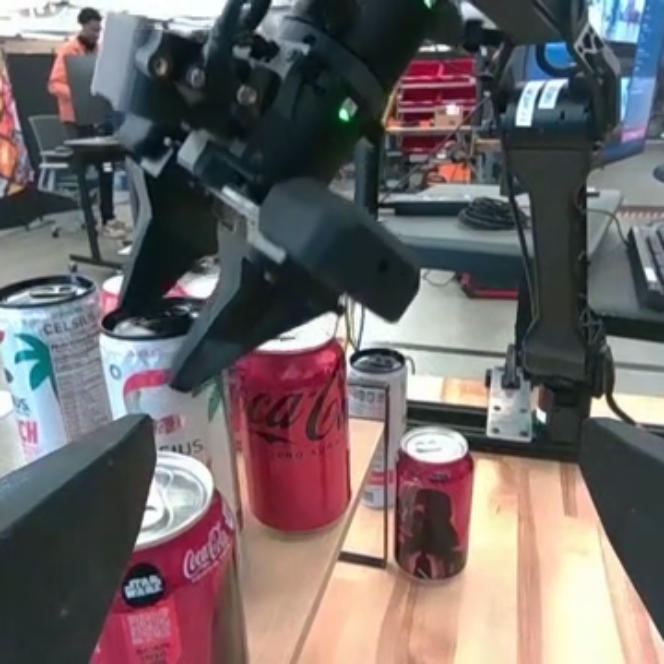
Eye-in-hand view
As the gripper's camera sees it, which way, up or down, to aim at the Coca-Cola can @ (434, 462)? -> down
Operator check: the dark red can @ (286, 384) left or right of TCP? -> left
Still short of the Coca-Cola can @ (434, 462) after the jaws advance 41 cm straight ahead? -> no
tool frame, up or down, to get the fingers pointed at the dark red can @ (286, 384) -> down
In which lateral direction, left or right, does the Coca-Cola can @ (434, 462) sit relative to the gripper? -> right
